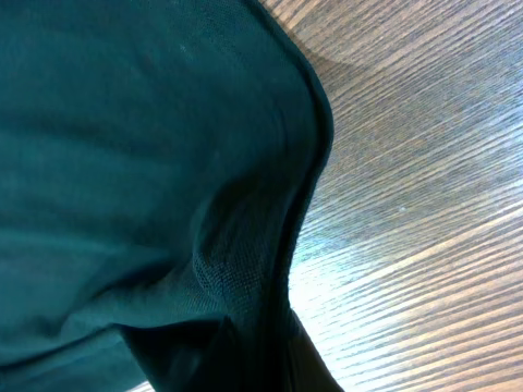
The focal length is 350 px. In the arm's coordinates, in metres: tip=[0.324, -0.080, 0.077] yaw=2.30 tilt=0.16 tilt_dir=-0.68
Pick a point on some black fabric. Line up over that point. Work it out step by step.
Black fabric: pixel (125, 115)
Where the gripper would land: (296, 192)
Error right in the image ≈ -0.083 m
Error up in the image ≈ 0.033 m
Image right, in the arm's axes = (cos(yaw), sin(yaw)) = (cos(2.30), sin(2.30)) = (-0.666, 0.746)
Image up, in the arm's axes = (-sin(yaw), cos(yaw)) = (-0.746, -0.666)
Move = error right × image right + error up × image up = -0.083 × (-0.666, 0.746) + 0.033 × (-0.746, -0.666) = (0.031, -0.084) m
Goal = tip + move = (0.324, -0.080) + (0.031, -0.084) = (0.355, -0.164) m
Length of the move = √(0.031² + (-0.084)²) = 0.090 m
Lined up to begin with (within 0.02 m)? 0.090 ≥ 0.02, so no
